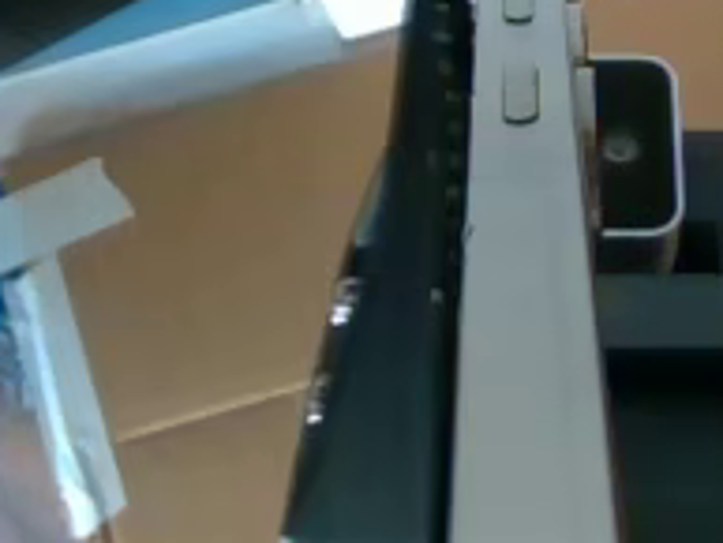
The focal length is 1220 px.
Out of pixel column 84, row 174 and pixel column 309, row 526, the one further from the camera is pixel column 84, row 174.
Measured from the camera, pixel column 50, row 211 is 33.4 inches away.
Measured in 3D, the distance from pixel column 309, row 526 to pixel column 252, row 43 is 28.4 inches.
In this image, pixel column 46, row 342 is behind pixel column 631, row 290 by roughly 25.3 inches.
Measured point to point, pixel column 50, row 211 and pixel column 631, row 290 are 27.5 inches apart.
